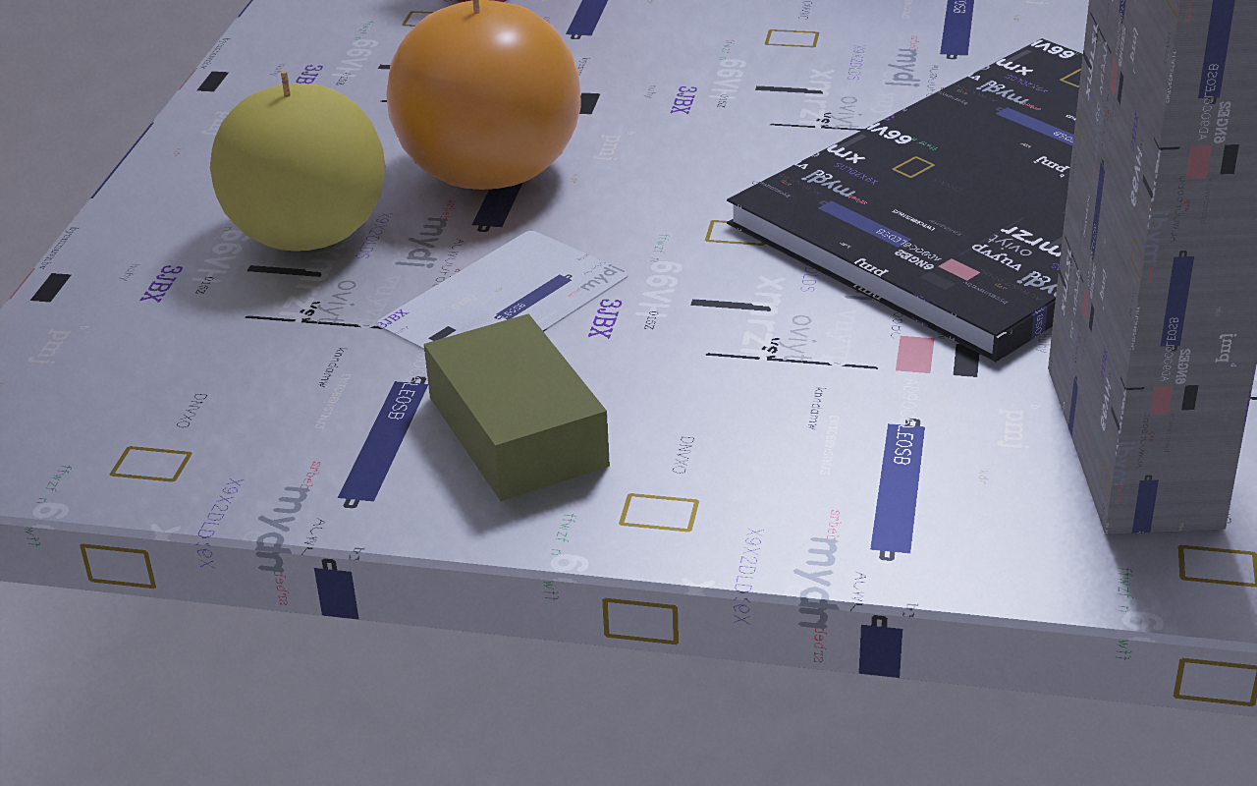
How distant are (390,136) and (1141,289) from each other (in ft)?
1.291

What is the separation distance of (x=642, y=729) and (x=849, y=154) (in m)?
0.859

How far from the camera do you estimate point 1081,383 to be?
64.5 centimetres

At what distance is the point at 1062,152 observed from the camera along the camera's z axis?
800 millimetres

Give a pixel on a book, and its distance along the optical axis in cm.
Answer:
(943,202), 77.1 cm

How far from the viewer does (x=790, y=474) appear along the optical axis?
2.144ft

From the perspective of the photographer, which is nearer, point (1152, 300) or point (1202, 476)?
point (1152, 300)

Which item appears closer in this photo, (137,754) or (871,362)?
(871,362)

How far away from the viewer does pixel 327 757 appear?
1.563m

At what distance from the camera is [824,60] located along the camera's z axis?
90.1cm

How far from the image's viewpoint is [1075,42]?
2.975 feet

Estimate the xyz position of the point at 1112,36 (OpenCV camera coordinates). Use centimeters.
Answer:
(14.6, -10.7, 58.6)

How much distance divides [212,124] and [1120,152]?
0.444 meters

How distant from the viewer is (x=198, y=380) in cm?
71.0

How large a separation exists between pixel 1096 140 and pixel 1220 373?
0.084 meters

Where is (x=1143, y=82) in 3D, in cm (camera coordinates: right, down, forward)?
(14.6, -8.8, 55.3)

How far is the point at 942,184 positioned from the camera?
78.3 centimetres

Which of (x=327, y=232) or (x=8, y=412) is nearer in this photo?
(x=8, y=412)
